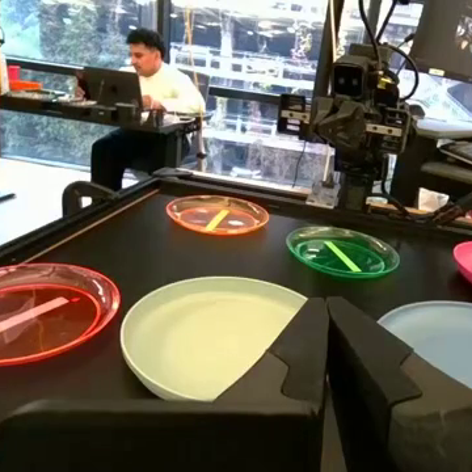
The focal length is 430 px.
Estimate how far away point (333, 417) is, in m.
0.320
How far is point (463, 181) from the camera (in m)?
1.022
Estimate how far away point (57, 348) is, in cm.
34.6
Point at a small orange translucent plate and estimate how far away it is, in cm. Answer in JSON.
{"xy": [216, 215], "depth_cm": 69.3}
